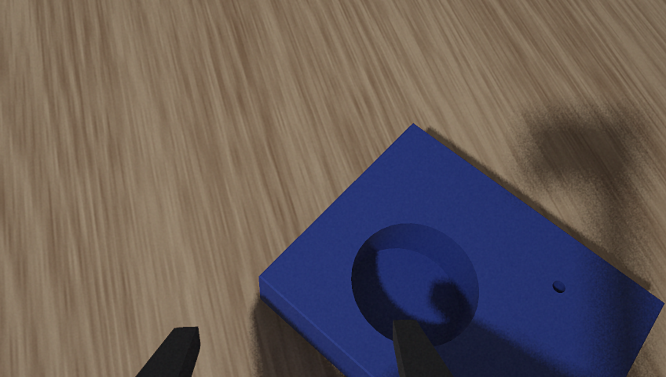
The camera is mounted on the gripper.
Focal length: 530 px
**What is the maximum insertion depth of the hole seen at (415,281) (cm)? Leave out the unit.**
2.1

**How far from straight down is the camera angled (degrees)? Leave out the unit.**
30

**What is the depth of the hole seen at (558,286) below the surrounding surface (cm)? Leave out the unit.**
0.5

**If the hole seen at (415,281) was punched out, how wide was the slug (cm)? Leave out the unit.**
4.1

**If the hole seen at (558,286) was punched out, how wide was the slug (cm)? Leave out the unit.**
0.4

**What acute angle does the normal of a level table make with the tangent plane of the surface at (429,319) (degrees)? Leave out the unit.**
90

